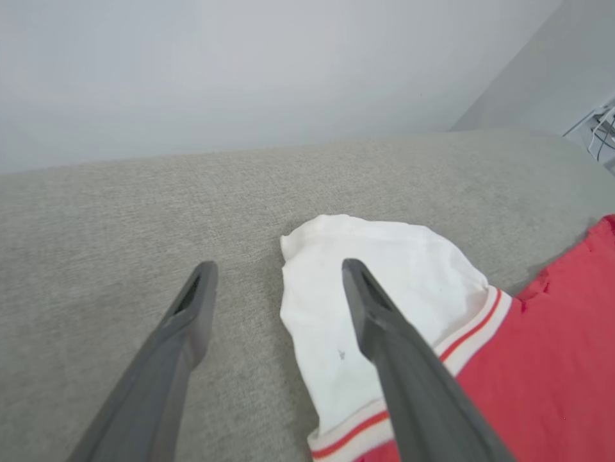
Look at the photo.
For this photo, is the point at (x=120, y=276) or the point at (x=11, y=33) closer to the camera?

The point at (x=120, y=276).

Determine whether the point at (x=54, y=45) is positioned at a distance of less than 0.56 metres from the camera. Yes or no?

Yes.

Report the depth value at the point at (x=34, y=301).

0.155 metres.

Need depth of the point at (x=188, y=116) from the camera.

0.339 metres.

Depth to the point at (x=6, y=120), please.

0.267 metres.

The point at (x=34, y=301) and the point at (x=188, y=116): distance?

0.248 metres.

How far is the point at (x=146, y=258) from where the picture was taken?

0.184 metres.

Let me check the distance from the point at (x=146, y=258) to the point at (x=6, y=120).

0.238 metres.

